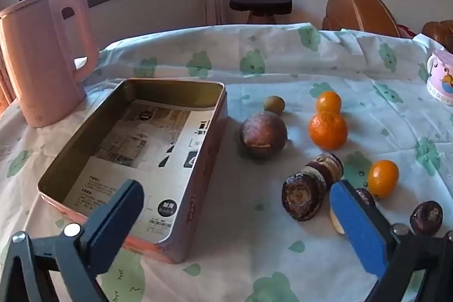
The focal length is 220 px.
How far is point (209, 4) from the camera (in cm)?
210.7
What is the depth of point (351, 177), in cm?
20.8
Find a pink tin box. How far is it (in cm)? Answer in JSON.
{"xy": [206, 157], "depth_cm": 19.9}
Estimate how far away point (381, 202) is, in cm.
17.9
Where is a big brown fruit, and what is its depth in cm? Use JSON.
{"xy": [264, 134], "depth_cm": 21.1}
